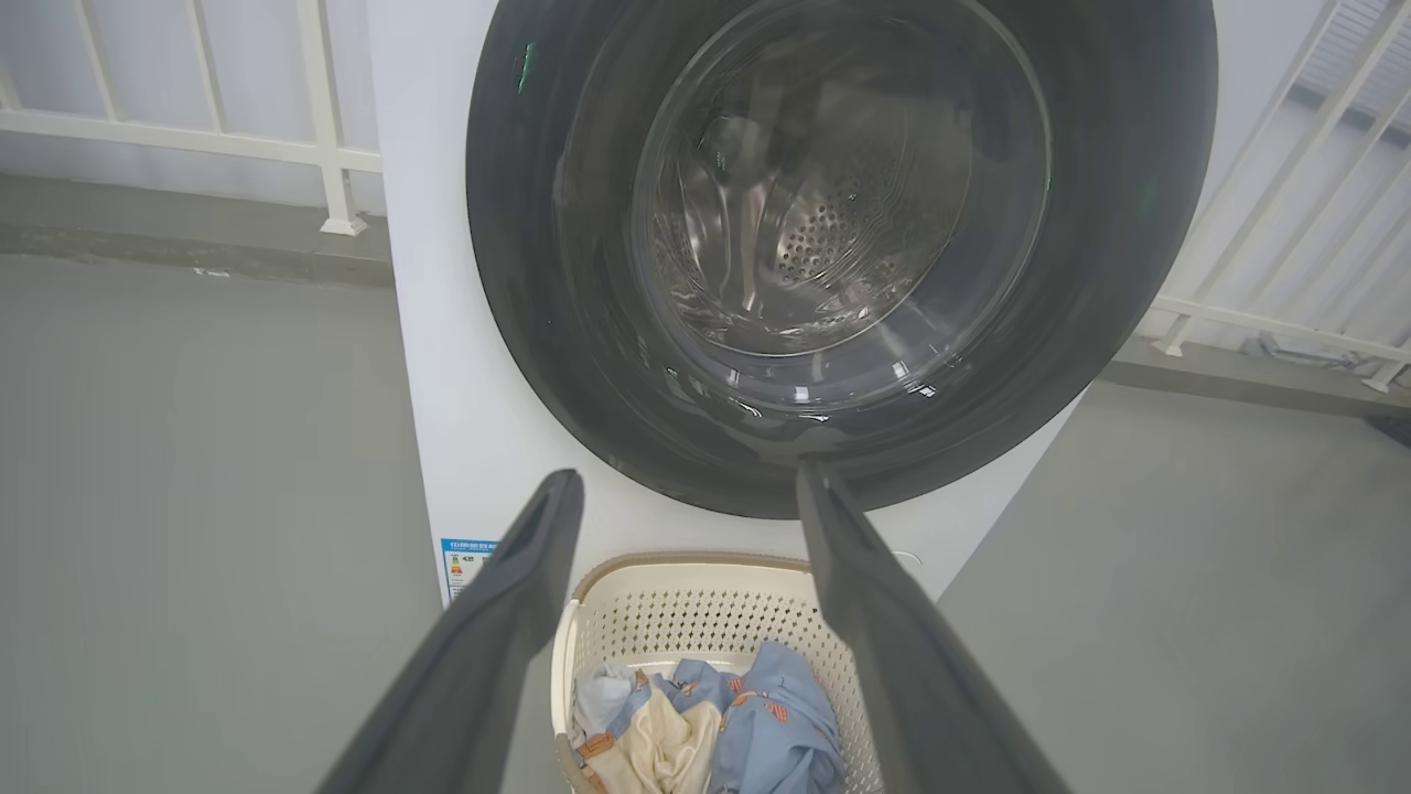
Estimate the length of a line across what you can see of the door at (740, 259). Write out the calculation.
Real size: about 47.4 cm
Edge pixels: (476, 259), (1174, 259)
Size in pixels = 1174 - 476 = 698 px
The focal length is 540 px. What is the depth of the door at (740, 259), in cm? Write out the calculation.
Depth = focal length * real size / size in pixels = 540 * 47.4 / 698 = 36.7 cm
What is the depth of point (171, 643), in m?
0.487
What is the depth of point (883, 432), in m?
0.462
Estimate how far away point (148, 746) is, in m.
0.415
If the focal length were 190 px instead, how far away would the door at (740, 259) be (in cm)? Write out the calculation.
Depth = focal length * real size / size in pixels = 190 * 47.4 / 698 = 12.9 cm
